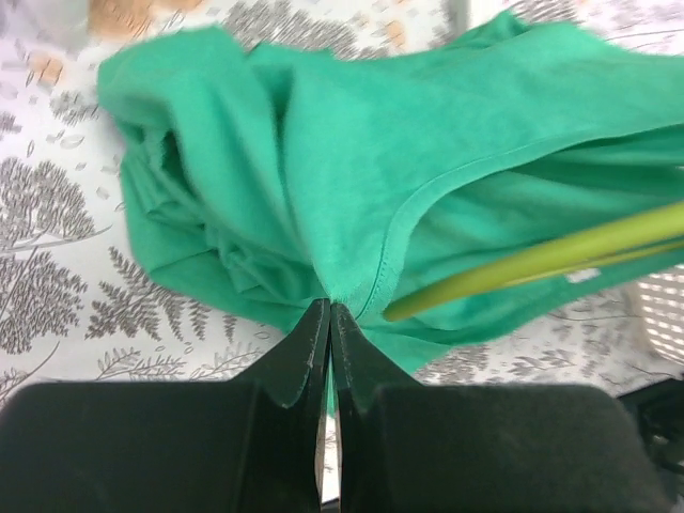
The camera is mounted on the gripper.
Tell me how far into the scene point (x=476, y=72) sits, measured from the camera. 23.6 centimetres
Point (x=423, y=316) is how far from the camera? 26.0 centimetres
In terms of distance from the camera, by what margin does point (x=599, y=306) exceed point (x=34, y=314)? 14.0 centimetres
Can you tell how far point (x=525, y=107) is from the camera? 21.5 centimetres
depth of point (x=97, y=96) 23.6 centimetres
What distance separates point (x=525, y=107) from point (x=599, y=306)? 24.2 centimetres
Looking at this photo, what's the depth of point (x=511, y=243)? 23.7 centimetres
